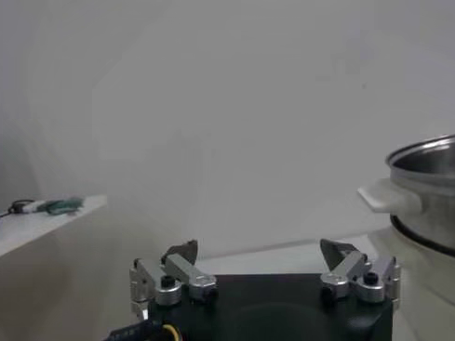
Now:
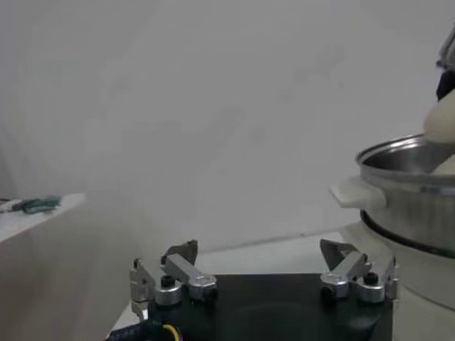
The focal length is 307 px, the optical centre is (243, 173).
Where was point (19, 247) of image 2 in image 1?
[42, 247]
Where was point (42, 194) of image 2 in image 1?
[65, 196]
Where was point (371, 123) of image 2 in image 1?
[396, 124]
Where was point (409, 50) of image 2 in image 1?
[437, 48]
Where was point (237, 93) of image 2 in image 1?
[258, 94]
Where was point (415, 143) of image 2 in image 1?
[451, 144]
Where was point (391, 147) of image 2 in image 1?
[424, 148]
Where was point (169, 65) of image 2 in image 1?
[190, 67]
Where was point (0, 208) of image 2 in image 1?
[25, 209]
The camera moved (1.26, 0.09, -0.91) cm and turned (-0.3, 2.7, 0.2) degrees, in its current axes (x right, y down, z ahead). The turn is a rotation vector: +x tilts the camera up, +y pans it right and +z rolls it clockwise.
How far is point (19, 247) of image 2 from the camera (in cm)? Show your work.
Match in image 1: (42, 247)
Lens distortion: small
Without the rotation = (42, 247) rotated by (0.3, -2.7, -0.2) degrees = (21, 248)
Shift in x = 21 - 19 = 2 px, too small to triangulate
Estimated depth: about 75.9 cm
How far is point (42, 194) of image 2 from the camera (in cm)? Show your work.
Match in image 1: (65, 196)
Lens distortion: small
Without the rotation = (65, 196) rotated by (0.3, -2.7, -0.2) degrees = (45, 196)
Shift in x = 45 - 42 = 3 px, too small to triangulate
Estimated depth: about 73.2 cm
